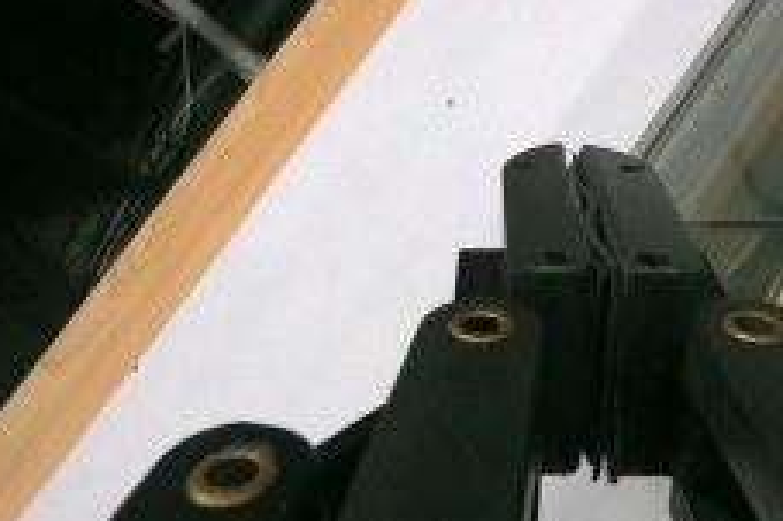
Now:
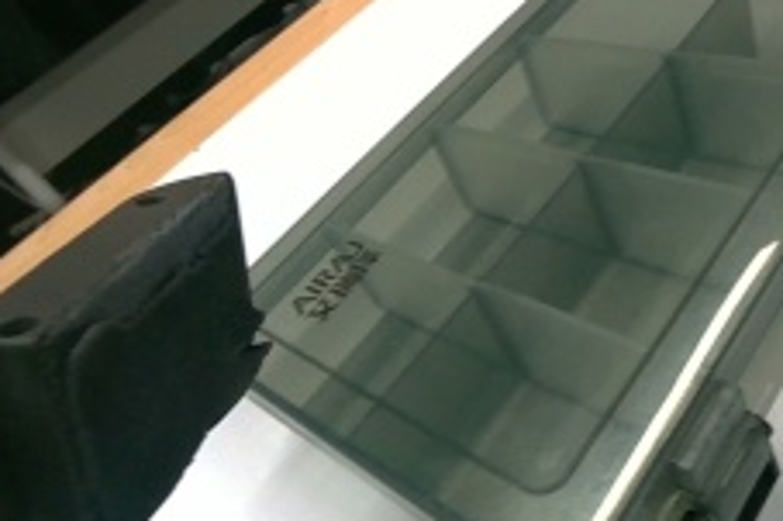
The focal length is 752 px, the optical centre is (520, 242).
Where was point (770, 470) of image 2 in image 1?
out of view
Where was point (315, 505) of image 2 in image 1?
hidden
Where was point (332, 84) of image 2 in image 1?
out of view
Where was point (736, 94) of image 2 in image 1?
out of view
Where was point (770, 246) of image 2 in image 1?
out of view
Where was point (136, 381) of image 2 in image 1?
on the gripper
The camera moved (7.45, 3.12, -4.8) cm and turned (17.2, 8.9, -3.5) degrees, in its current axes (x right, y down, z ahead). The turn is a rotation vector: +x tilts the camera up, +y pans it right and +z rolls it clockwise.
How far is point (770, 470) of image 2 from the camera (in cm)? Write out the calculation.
In image 1: out of view, so can't triangulate
Depth ≈ 16.2 cm
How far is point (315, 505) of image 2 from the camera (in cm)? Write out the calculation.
In image 1: hidden, so can't triangulate
Depth ≈ 20.8 cm
